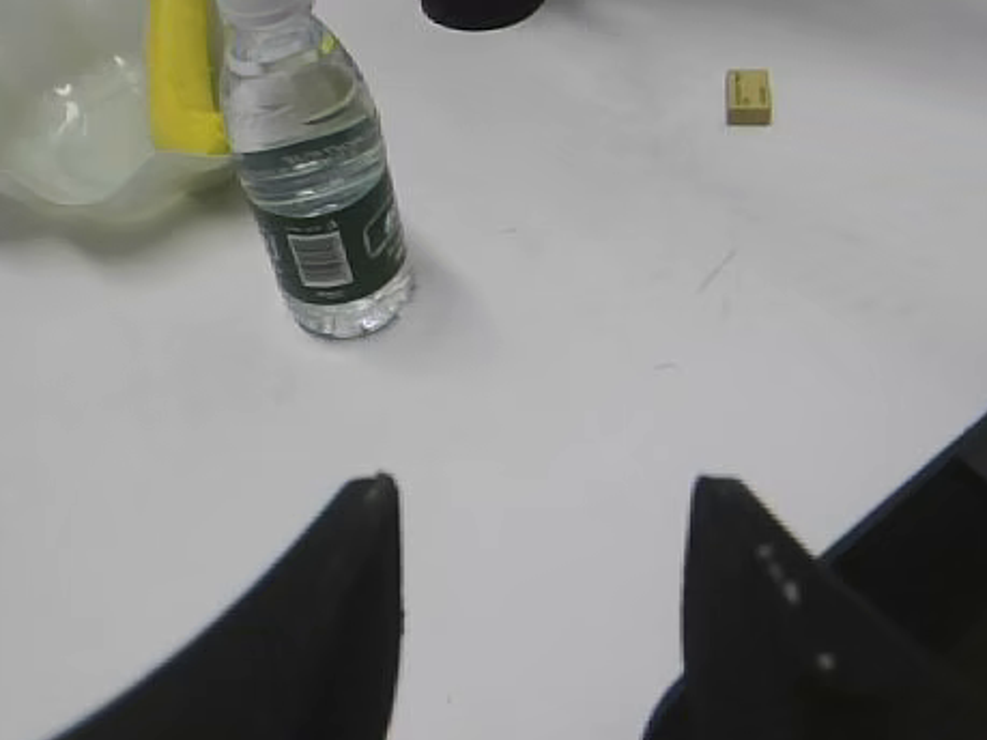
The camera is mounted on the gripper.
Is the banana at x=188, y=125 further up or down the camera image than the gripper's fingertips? up
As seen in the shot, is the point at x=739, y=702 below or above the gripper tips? below
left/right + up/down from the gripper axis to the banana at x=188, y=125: left: 16.4 cm, then down: 4.4 cm
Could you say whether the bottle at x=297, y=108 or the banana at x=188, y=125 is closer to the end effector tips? the bottle
